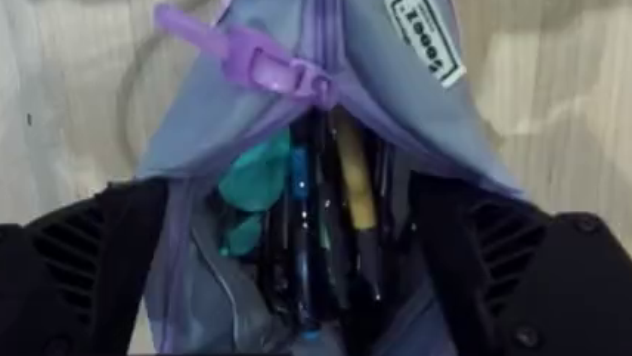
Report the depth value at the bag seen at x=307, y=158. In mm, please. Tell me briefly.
Somewhere near 226 mm.

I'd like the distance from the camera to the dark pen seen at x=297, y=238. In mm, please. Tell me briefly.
Maybe 238 mm.

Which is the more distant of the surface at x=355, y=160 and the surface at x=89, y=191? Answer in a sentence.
The surface at x=89, y=191 is farther.

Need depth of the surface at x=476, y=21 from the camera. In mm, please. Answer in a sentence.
I'd say 231 mm.

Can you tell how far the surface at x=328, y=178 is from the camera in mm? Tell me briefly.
Around 227 mm.

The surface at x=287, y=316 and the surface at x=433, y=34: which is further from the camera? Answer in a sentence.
I'd go with the surface at x=287, y=316.

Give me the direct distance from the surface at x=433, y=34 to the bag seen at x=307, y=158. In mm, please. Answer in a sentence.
My estimate is 70 mm.

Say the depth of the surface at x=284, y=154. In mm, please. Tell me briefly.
Roughly 228 mm from the viewpoint.

